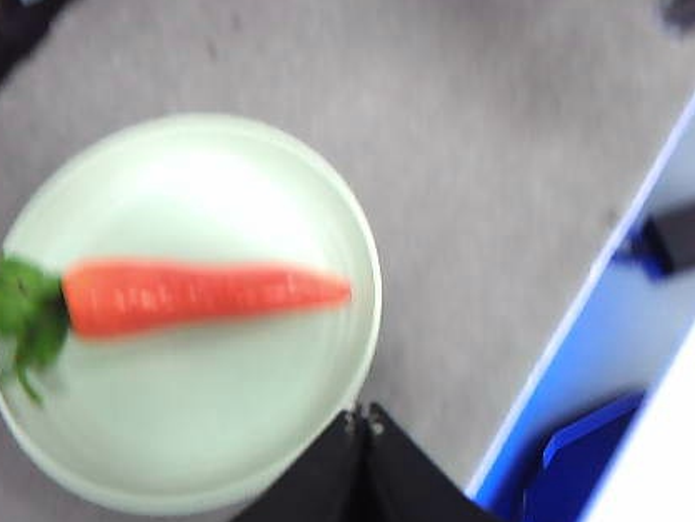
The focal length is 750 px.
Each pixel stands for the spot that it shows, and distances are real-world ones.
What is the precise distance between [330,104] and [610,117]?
158 mm

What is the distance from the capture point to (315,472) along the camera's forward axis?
102mm

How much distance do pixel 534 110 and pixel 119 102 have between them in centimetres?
24.3

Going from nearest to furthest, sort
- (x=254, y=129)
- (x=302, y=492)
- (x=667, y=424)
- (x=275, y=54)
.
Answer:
(x=302, y=492) < (x=667, y=424) < (x=254, y=129) < (x=275, y=54)

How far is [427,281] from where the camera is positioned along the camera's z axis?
0.40 m

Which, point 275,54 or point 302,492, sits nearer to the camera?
point 302,492

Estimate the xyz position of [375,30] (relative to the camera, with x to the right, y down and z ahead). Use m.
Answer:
(0.017, -0.138, 0.456)

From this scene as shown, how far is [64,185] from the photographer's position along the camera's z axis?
0.41 meters

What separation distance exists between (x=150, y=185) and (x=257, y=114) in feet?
0.25

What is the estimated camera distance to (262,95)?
1.471 ft

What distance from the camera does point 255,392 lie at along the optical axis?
38.2cm

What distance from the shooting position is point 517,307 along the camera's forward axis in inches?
15.26

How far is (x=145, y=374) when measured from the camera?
0.39 meters

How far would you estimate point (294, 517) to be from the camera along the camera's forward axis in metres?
0.09

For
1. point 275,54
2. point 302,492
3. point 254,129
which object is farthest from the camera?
point 275,54

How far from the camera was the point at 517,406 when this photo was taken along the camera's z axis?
371mm

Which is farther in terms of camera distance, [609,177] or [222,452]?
[609,177]

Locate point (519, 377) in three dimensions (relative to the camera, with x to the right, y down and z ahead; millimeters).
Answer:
(86, 58, 375)

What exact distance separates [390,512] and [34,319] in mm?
319

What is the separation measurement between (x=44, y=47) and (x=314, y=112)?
0.18 m

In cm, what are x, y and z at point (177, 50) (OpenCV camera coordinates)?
(-10.3, -12.7, 46.5)

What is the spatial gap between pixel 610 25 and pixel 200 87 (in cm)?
24.3

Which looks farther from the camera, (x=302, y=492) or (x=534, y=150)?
(x=534, y=150)
